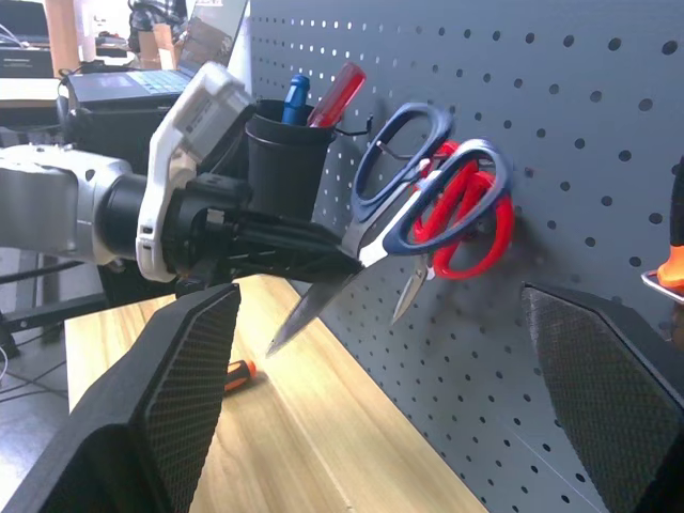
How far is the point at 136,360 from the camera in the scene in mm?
68

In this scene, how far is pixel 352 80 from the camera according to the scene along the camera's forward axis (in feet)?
1.115

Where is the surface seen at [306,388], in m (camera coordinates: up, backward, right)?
(-0.148, -0.472, -0.034)

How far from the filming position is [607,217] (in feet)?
0.734

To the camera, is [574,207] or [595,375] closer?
[595,375]

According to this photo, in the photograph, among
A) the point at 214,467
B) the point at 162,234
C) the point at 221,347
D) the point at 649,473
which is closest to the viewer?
the point at 649,473

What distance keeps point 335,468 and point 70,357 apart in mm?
338

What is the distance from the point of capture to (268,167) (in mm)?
388

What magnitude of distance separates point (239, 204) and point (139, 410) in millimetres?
188

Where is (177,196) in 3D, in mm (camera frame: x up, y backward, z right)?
(33, -229, -86)

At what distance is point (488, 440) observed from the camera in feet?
1.160

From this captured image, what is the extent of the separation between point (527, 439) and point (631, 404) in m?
0.288

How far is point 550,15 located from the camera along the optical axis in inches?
8.87

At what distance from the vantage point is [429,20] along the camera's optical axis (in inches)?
11.93

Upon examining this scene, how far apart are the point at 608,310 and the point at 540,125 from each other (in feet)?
0.662

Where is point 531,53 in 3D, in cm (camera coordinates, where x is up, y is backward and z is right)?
(11.7, -24.0, 11.2)

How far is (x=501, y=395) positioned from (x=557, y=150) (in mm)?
192

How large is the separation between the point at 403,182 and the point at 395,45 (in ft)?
0.521

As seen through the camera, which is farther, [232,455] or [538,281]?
[232,455]

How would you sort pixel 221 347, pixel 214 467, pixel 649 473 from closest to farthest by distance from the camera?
pixel 649 473 < pixel 221 347 < pixel 214 467

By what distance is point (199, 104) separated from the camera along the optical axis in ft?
0.684

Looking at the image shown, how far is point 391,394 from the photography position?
1.564 ft
